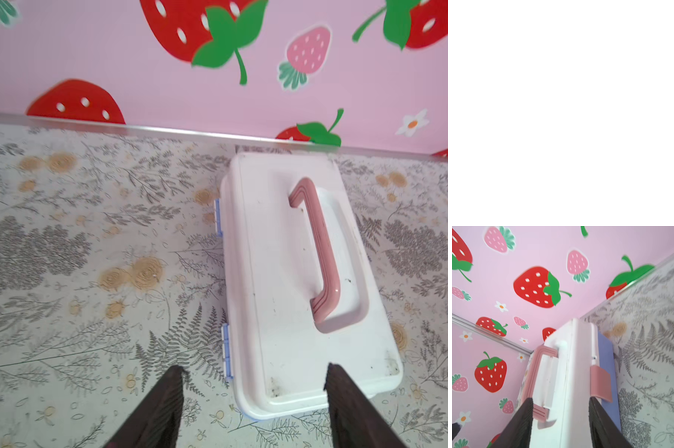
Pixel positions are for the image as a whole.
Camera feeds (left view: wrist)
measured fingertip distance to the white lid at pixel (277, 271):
0.149 metres
